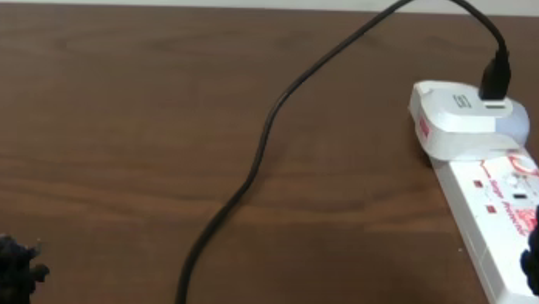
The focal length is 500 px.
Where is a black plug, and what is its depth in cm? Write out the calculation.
Position in the image: (497, 75)
Edges: (491, 100), (503, 50)
Apparent size = sqrt((503 - 491)**2 + (100 - 50)**2) = 51 px
Actual size ~ 3.4 cm
Distance from the camera = focal length * actual size / apparent size = 500 * 3.4 / 51 = 33.3 cm
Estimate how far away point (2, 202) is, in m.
0.335
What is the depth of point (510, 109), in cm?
33.3
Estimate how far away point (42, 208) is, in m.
0.330
